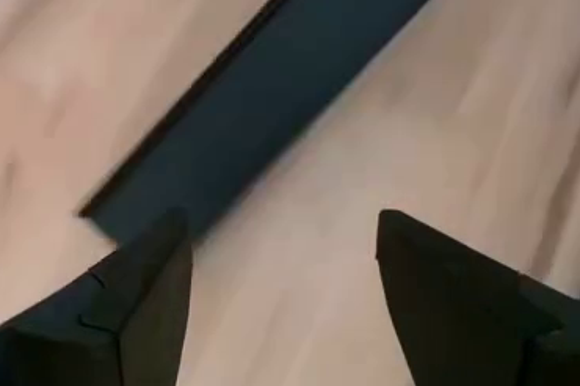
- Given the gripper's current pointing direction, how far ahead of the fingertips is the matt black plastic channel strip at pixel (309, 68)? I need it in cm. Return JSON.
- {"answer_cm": 16.5}
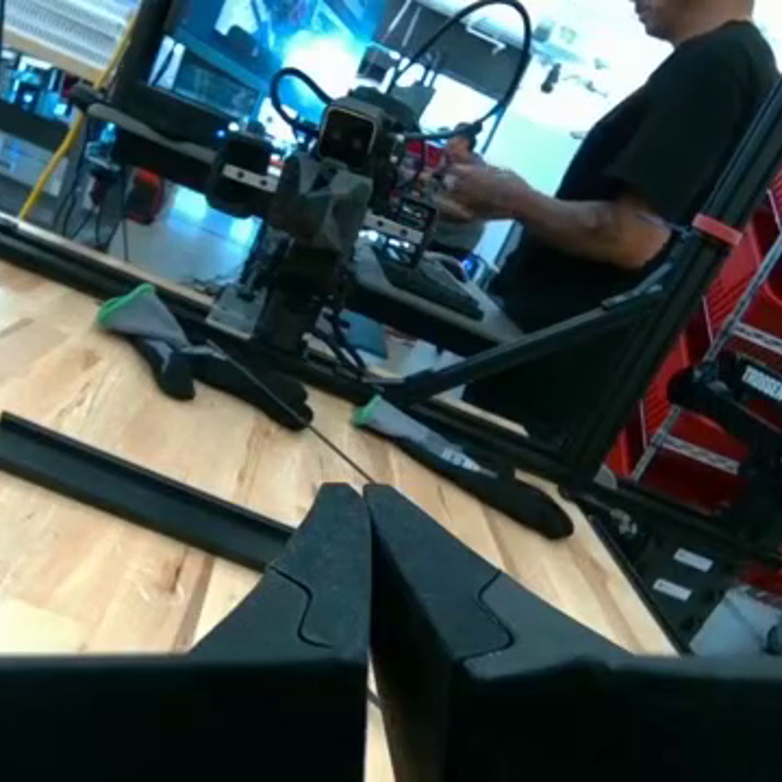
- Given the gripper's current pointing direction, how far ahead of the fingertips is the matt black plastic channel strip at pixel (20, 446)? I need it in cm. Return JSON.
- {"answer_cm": 28.8}
